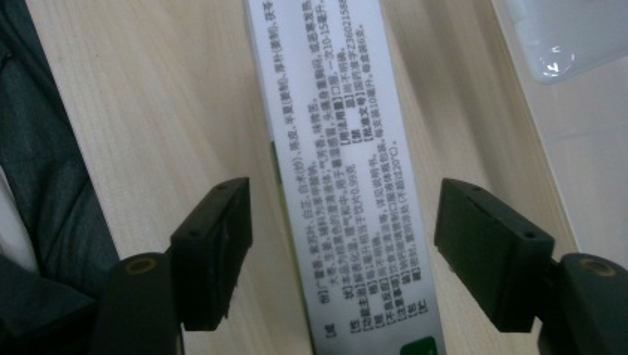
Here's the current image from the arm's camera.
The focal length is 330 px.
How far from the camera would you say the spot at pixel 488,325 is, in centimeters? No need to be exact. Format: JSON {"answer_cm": 17}
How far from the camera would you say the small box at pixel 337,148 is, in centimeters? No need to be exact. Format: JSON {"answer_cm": 7}
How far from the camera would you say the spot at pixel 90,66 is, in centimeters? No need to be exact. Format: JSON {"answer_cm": 15}
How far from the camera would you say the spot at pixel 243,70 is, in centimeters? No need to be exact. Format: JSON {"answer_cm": 15}
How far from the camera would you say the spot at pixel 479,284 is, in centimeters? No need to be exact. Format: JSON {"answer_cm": 8}
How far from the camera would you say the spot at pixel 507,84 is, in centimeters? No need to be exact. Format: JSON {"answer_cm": 17}
